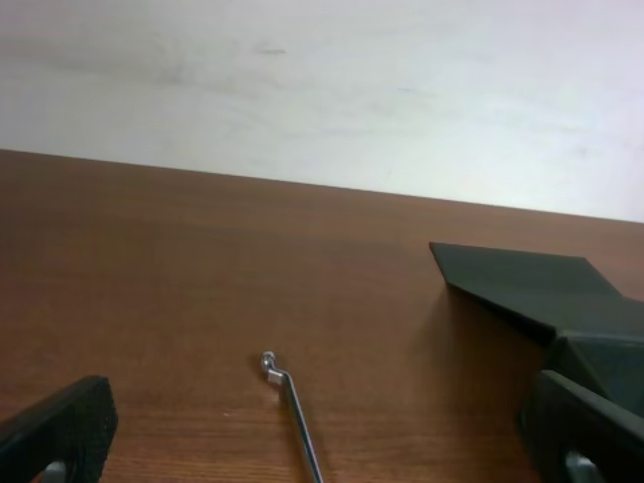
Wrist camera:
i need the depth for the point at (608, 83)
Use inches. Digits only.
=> 22.4
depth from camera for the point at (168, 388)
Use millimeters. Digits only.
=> 293
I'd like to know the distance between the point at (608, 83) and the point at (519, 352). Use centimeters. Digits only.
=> 41.6
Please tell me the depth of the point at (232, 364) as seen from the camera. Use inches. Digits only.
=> 12.6
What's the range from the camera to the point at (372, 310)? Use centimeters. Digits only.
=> 39.8
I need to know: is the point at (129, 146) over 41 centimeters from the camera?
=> Yes
